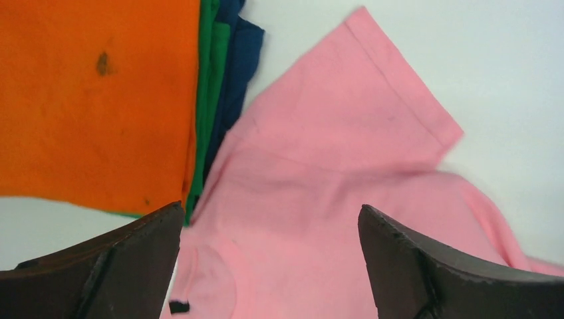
### Would the orange t-shirt located at x=98, y=56 have to move rightward in the picture to reach its centre?
[1] yes
[2] no
[1]

### If the orange t-shirt located at x=98, y=56 gets towed away from the middle of the image, which side goes last, left or right?
[1] right
[2] left
[1]

